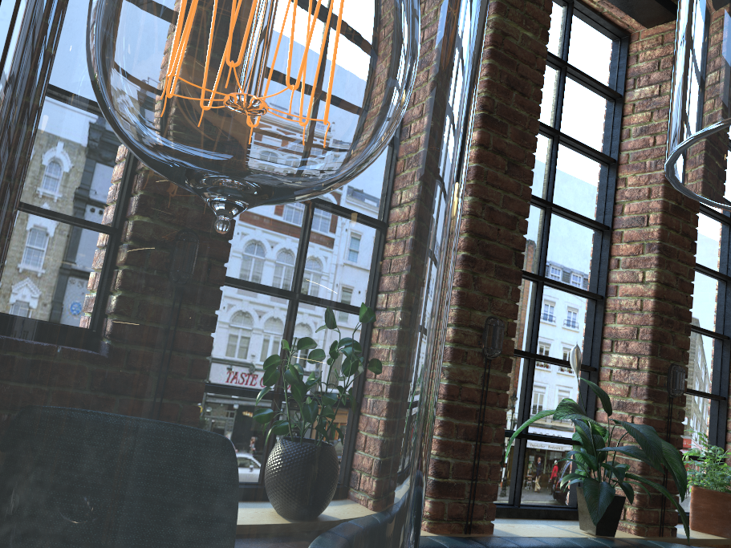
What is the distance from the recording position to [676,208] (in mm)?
3400

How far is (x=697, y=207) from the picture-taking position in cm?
352

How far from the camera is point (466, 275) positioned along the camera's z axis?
253cm

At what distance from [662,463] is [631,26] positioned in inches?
82.4

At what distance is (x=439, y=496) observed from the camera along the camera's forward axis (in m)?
2.42

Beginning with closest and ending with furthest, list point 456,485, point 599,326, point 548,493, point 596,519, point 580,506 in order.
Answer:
point 456,485 < point 596,519 < point 580,506 < point 548,493 < point 599,326

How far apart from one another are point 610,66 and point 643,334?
136 cm

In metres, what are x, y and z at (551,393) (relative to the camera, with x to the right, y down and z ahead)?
(0.83, 0.53, 3.26)

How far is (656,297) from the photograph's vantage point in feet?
10.8

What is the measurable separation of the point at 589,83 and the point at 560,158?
451mm

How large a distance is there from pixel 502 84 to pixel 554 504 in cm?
185

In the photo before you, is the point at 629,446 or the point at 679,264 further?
the point at 679,264

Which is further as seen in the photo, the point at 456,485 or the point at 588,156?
the point at 588,156

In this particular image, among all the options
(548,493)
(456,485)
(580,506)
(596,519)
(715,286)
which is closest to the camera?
(456,485)

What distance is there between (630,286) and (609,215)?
373mm

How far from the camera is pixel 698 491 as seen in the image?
3630mm

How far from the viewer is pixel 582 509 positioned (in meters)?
2.97

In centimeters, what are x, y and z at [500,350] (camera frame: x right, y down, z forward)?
(47, 27, 253)

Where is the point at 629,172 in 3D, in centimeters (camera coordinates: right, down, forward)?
(127, -49, 350)

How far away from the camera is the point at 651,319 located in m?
3.27

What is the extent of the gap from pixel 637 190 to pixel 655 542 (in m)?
1.56

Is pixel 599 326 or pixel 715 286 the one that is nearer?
pixel 599 326

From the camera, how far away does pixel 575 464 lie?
3351 millimetres
